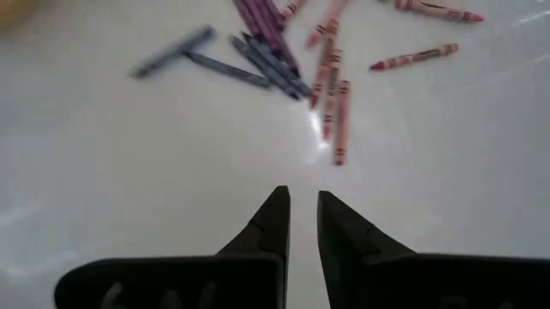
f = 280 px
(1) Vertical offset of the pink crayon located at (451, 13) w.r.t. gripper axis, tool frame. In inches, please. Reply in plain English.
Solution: About 3.7 in up.
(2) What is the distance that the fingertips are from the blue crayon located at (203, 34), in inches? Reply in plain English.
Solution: It measures 9.8 in.
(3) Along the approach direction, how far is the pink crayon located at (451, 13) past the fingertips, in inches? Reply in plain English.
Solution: 8.8 in forward.
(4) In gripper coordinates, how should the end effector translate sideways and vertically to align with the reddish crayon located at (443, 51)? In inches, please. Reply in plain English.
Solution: It's 6.2 in right and 2.2 in up in the gripper's frame.
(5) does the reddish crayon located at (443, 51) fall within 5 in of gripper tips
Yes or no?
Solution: No
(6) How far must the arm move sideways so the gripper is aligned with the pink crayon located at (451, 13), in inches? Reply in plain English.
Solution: Should be 6.7 in right.
